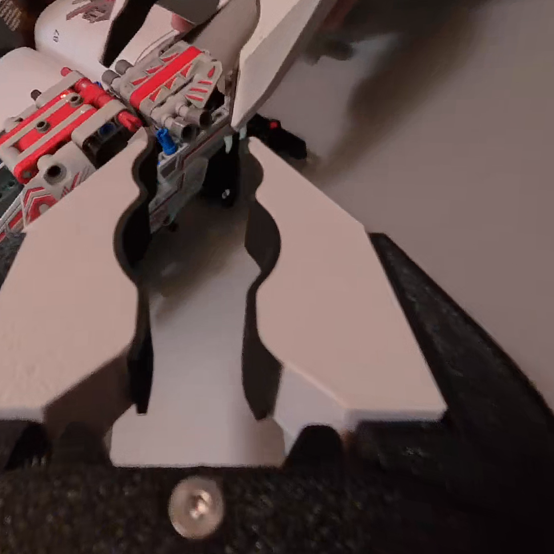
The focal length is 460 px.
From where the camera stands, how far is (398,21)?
10.10 inches

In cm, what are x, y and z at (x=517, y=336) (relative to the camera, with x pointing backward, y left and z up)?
(-19.2, -8.5, -1.8)

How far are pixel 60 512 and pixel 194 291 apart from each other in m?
0.17

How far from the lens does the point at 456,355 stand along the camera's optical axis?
8.0cm

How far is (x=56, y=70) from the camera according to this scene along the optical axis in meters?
0.29

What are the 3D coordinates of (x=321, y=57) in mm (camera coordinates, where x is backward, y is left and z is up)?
(-258, -26, 130)

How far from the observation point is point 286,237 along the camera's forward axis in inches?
3.80

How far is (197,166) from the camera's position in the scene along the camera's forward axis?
183 mm

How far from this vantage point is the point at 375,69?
0.25 m

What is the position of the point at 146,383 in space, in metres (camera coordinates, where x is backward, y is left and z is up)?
(-0.178, 0.051, -0.038)

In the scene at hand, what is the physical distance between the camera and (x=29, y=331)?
0.235 ft

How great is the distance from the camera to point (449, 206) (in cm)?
21.4

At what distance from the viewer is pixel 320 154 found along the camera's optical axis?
235 mm
